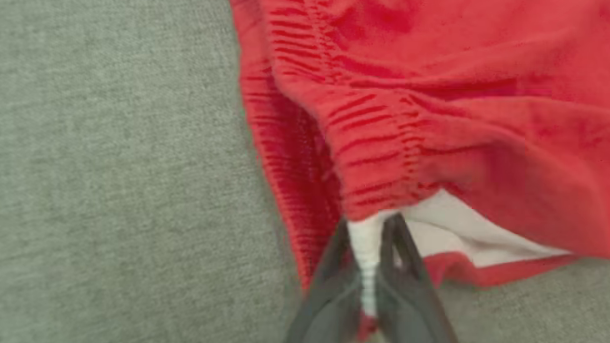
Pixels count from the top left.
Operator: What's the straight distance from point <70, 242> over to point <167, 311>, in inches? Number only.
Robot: 1.2
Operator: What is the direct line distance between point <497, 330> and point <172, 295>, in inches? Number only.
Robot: 3.4
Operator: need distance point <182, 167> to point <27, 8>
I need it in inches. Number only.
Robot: 2.9
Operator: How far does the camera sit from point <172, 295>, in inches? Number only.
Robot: 4.1
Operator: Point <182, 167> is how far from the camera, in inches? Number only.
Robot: 4.6
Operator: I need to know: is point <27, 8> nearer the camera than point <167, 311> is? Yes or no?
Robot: No.
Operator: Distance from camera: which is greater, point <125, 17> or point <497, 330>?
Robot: point <125, 17>
